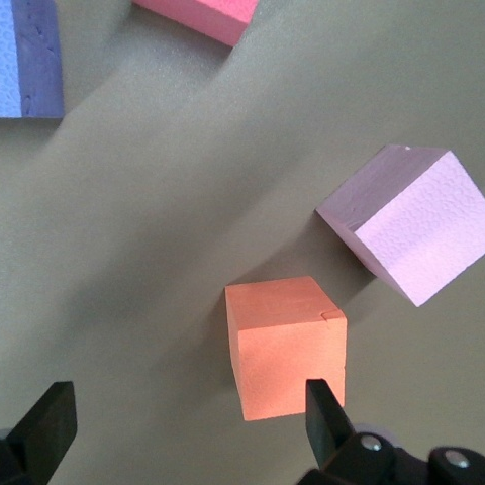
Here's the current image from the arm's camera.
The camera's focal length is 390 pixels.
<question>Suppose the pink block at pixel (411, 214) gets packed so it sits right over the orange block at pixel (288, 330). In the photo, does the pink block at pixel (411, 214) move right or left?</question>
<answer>left</answer>
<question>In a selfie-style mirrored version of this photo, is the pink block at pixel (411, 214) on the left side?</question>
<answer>yes</answer>
